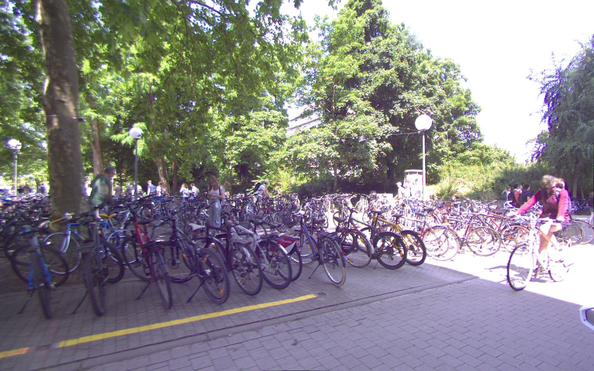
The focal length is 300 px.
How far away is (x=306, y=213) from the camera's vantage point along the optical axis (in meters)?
10.2

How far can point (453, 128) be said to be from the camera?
30.6m

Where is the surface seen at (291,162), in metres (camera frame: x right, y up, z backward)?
(-0.52, 1.64, -20.54)

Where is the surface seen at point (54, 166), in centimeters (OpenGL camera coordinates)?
(-406, 35, -506)

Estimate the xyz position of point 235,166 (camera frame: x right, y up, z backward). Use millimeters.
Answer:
(-6346, 2046, -30351)

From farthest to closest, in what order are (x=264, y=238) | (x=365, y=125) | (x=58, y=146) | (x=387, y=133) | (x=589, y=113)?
(x=589, y=113), (x=387, y=133), (x=365, y=125), (x=264, y=238), (x=58, y=146)

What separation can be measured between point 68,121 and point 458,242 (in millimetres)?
8209

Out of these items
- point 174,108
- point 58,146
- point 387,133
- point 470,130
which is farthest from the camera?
point 470,130

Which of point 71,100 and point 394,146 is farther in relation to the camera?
point 394,146

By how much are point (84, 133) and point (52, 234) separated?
21724mm

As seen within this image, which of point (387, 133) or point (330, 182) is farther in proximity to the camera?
point (330, 182)

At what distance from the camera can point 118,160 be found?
2712 centimetres

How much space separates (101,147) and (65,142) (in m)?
26.4

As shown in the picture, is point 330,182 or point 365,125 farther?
point 330,182

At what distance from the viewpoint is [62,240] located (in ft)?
16.8

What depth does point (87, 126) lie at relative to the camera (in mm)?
21584

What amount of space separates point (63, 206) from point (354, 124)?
14.0 meters

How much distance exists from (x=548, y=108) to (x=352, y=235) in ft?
74.2

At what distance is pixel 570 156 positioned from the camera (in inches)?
780

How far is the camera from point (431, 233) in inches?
257

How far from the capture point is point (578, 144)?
1905cm

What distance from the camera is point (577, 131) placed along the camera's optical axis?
20.1 metres

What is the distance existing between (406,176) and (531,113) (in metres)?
12.7
